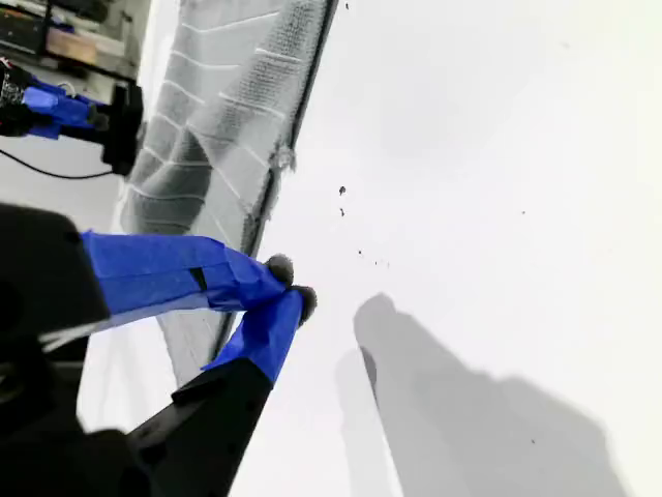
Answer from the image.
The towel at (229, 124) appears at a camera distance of 25.6 centimeters.
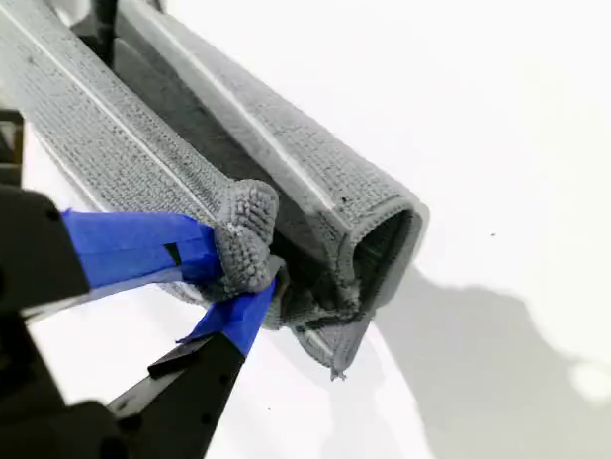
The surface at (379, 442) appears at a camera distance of 19.3 centimeters.
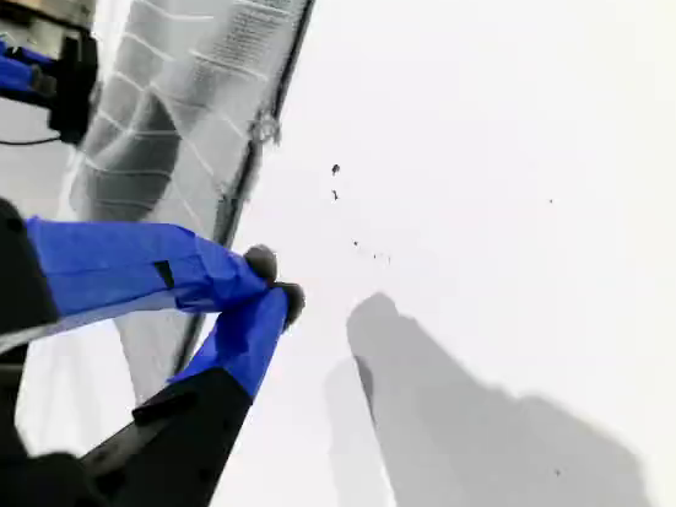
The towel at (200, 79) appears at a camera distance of 24.9 centimeters.
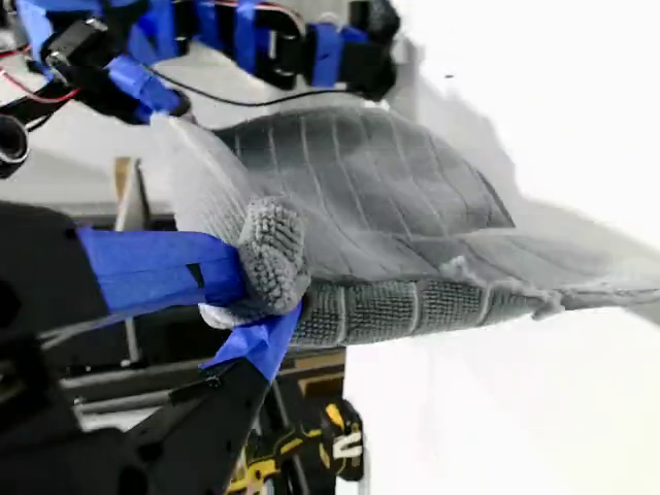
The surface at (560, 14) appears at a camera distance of 29.3 centimeters.
